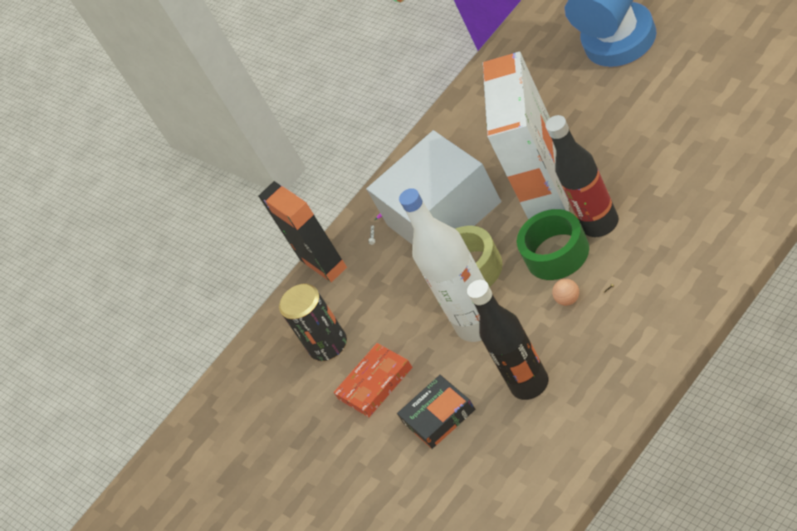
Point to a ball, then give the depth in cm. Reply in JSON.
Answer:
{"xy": [565, 292], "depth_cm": 269.6}

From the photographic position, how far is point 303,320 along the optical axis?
2.75 metres

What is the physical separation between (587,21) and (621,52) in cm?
8.0

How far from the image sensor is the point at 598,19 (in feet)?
9.62

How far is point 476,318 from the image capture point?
2.71 metres

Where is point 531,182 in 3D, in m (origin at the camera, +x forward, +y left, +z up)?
(2.763, -0.203, 0.127)

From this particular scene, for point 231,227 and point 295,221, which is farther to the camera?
point 231,227

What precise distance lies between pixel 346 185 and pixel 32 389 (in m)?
0.88

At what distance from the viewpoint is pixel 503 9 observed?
4.19 meters

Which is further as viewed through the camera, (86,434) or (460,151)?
(86,434)

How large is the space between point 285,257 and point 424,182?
142.3 cm

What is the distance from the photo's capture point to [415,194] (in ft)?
8.38

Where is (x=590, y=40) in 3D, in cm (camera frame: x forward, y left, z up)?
(301.4, -31.9, 37.4)

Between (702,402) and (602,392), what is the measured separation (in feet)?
3.33

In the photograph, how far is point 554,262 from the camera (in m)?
2.73

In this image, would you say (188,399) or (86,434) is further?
(86,434)

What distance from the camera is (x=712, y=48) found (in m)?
2.95

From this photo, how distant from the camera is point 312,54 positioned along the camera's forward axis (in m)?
4.67
